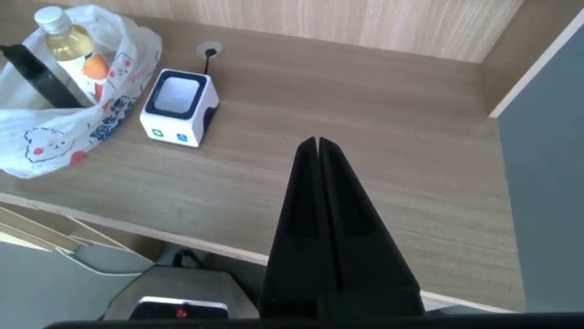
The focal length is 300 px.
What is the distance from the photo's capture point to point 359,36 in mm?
614

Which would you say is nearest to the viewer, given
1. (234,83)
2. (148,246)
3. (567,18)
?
(567,18)

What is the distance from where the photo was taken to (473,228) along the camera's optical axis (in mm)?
427

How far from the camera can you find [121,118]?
524mm

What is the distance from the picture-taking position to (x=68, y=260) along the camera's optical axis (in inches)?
42.67

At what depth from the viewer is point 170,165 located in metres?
0.488

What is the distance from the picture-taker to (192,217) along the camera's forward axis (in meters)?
0.440

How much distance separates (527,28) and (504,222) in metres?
0.308

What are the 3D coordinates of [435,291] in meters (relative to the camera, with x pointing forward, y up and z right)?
(0.385, -0.166, 0.189)

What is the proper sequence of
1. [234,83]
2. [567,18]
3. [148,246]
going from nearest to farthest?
[567,18]
[234,83]
[148,246]

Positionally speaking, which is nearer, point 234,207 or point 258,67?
point 234,207

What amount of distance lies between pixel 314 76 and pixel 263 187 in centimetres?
26.0

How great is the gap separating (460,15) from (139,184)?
62.5 cm

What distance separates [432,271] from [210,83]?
439 mm

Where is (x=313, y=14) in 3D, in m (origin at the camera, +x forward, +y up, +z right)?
(0.595, 0.300, 0.046)

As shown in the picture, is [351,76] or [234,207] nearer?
[234,207]

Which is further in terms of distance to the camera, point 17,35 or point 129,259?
point 129,259

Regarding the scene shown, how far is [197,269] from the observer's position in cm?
96.4

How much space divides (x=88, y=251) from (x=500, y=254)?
1.266 meters

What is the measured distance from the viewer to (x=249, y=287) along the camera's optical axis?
102.8cm

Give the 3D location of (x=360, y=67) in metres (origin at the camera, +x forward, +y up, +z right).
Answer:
(0.602, 0.196, 0.142)

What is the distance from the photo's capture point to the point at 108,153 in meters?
0.500

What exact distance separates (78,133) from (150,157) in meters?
0.110
